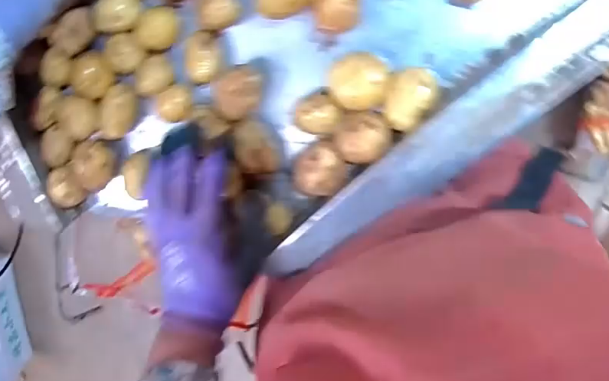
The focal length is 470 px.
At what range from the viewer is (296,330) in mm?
265

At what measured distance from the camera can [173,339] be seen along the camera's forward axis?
373mm

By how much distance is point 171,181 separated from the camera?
0.364m

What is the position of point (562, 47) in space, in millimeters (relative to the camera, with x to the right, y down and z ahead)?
(200, -122, 329)

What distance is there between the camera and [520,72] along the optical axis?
0.339 m

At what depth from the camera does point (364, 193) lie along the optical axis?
0.388 m

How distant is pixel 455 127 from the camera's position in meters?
0.355

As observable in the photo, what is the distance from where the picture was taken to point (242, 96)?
0.398 m

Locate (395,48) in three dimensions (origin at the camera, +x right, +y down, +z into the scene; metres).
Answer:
(0.075, -0.126, 0.403)

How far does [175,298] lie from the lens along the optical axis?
0.366 metres

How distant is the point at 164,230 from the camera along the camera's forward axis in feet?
1.218
